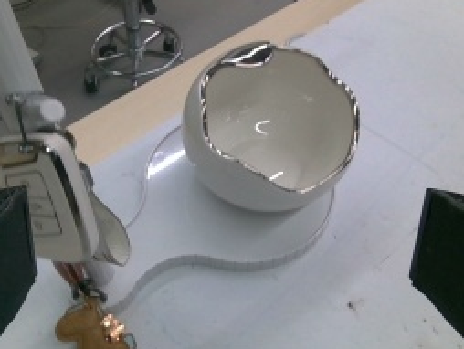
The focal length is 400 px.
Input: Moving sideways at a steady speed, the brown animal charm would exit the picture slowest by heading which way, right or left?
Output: right
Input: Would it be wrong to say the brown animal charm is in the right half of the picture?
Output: yes
